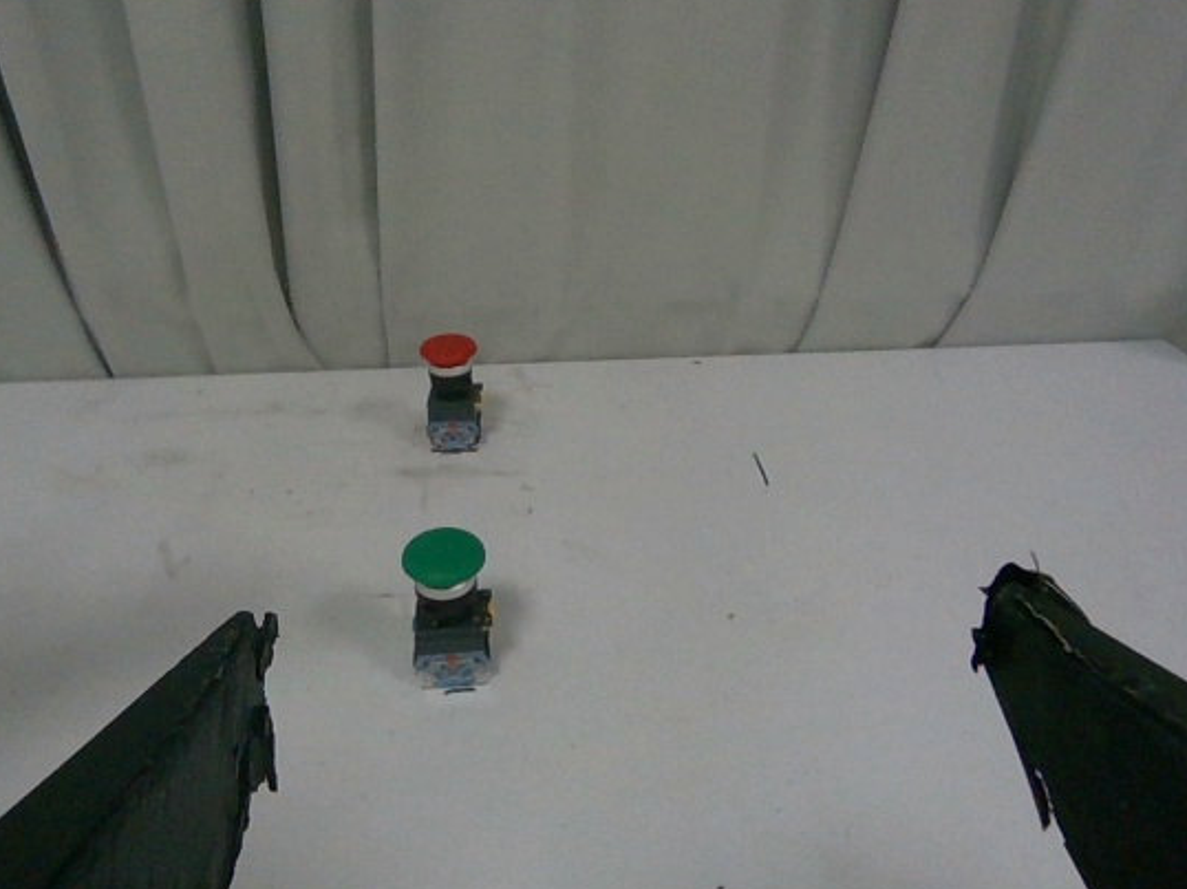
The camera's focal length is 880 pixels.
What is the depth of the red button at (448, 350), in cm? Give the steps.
Actual span ≈ 3.7 cm
Edge pixels: (420, 350), (475, 350)
Apparent span = 475 − 420 = 55 px
Distance from the camera = focal length × actual span / apparent span = 880 × 3.7 / 55 = 59.2 cm
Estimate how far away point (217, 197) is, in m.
0.610
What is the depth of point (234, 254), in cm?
64.0
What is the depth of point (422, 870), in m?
0.351
